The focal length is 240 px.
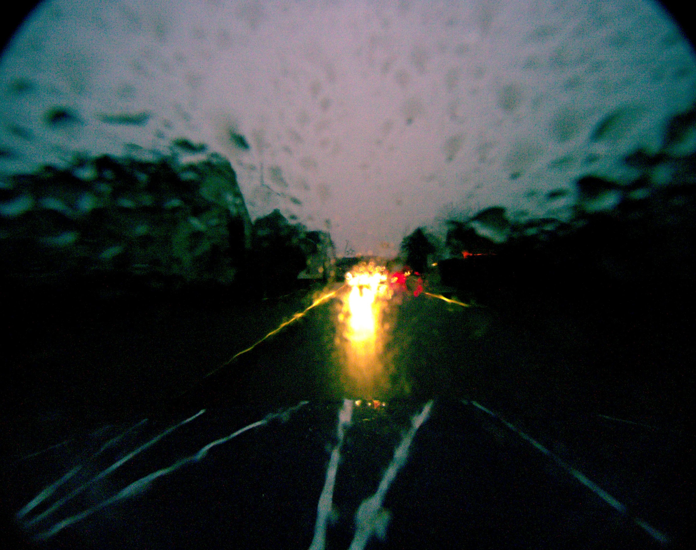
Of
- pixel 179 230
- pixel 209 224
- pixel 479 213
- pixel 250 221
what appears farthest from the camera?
pixel 479 213

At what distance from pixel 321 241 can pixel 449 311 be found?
4038 centimetres

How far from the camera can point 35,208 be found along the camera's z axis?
13.3m

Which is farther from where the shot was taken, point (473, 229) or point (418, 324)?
point (473, 229)

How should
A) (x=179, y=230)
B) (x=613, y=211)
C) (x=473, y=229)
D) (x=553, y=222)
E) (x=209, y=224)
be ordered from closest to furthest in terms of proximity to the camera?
(x=613, y=211)
(x=179, y=230)
(x=209, y=224)
(x=473, y=229)
(x=553, y=222)

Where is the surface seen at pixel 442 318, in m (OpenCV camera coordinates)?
(3.69, 1.60, 9.70)

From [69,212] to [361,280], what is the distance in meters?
24.3

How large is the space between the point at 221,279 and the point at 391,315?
12.8 meters

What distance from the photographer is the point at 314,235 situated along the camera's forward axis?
52.0m

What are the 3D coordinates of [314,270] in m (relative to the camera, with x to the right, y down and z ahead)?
(-6.84, -1.37, 48.12)

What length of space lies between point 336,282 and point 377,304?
24525 millimetres

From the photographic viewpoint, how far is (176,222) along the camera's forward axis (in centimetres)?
1305

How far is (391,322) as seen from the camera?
28.7ft

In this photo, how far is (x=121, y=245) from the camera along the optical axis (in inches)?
508

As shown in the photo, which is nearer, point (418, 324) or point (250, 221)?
point (418, 324)

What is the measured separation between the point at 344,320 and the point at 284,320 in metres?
2.25

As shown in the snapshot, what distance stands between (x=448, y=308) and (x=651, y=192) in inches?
403

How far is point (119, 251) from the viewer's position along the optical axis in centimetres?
1298

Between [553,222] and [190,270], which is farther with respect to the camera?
[553,222]

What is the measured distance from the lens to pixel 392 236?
141 feet

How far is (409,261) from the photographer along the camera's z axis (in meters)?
79.0

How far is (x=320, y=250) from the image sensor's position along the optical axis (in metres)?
47.1

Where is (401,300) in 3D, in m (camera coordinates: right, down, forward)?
(3.44, 1.47, 16.00)
